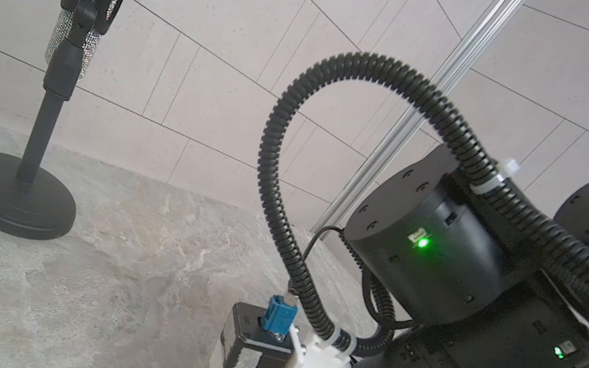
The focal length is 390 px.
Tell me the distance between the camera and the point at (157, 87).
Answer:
53.8 cm
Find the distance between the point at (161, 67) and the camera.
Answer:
52.8 cm
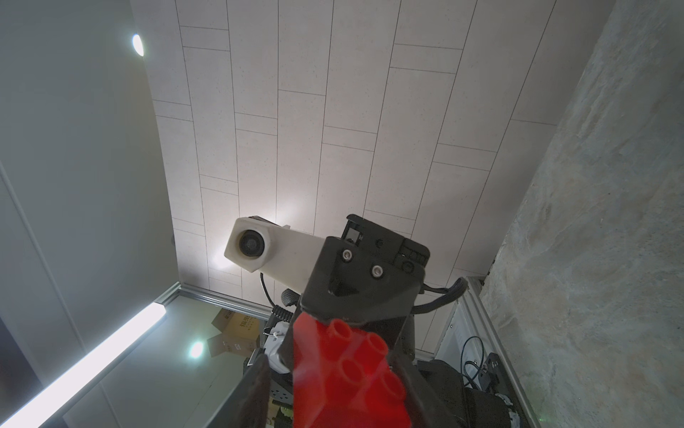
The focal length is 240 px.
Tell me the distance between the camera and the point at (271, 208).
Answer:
69.8 cm
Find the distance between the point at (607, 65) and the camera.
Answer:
32.6 cm
